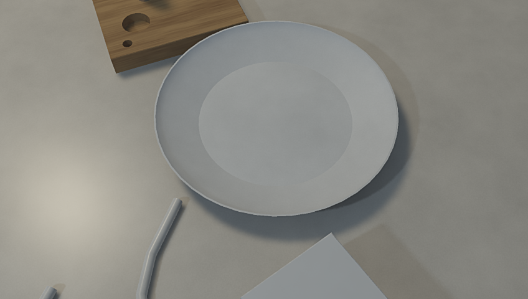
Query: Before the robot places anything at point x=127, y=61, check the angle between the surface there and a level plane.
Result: 90 deg
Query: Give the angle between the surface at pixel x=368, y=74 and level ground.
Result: 31 deg
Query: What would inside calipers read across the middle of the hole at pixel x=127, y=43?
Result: 8 millimetres
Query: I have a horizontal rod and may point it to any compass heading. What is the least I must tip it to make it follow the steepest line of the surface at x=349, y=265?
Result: 0 deg
